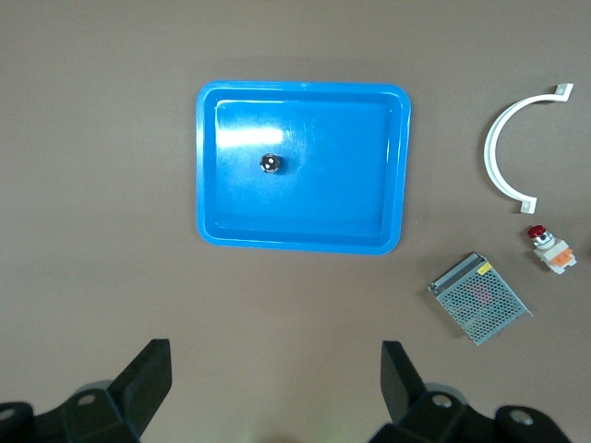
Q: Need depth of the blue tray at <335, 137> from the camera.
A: around 581 millimeters
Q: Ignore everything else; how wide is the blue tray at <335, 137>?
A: around 331 millimeters
